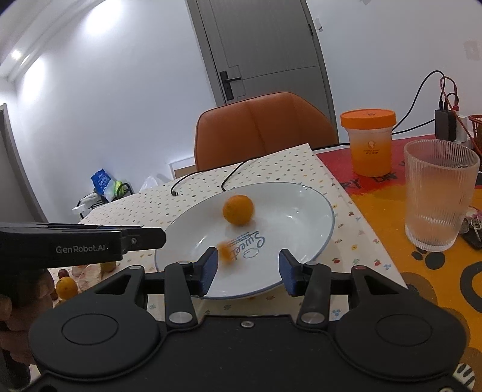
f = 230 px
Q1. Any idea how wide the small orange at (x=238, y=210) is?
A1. About 4.1 centimetres.

